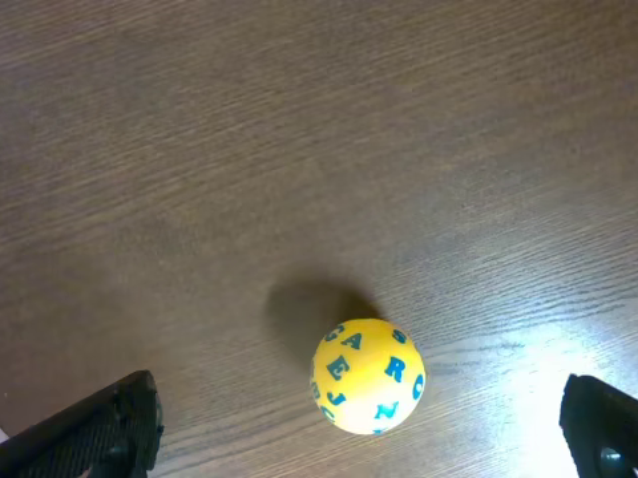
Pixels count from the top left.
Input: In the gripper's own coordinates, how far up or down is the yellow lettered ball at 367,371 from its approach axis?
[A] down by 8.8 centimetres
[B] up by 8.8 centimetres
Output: [A] down by 8.8 centimetres
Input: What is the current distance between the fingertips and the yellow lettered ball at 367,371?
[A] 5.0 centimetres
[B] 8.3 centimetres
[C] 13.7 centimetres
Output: [C] 13.7 centimetres
